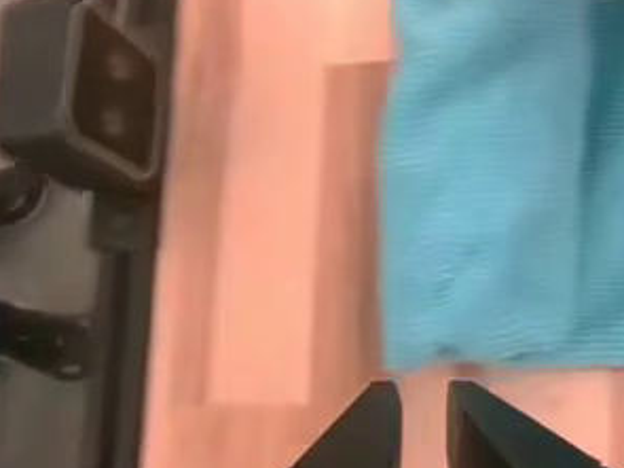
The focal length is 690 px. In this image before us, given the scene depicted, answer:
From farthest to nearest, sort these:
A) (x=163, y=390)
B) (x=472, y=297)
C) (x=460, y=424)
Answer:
(x=163, y=390)
(x=472, y=297)
(x=460, y=424)

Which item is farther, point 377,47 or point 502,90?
point 377,47

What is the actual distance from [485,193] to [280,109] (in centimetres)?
8.1

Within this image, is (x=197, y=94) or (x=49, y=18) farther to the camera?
(x=197, y=94)

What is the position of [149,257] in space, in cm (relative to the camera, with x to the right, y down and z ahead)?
(-5.3, 0.8, 23.0)

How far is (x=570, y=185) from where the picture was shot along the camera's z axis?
0.598ft

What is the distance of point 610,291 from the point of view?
0.590ft

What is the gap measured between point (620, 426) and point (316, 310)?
0.092 metres

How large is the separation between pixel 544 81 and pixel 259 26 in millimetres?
102

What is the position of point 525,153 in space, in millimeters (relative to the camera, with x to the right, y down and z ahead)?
(58, -21, 184)

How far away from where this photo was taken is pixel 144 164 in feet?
0.726

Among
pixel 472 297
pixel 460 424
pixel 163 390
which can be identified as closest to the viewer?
pixel 460 424

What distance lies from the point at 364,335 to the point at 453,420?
4.29 inches

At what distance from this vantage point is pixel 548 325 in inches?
6.81

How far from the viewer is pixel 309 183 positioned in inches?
8.73

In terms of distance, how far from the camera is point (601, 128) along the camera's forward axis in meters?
0.194

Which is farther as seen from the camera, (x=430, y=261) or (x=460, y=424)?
(x=430, y=261)

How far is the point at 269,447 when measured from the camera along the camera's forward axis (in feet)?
0.655

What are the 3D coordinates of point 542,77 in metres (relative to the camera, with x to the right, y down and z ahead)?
(0.063, -0.043, 0.188)

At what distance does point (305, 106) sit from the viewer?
230mm

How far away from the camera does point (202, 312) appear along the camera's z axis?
219 mm

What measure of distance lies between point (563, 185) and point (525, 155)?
13 millimetres
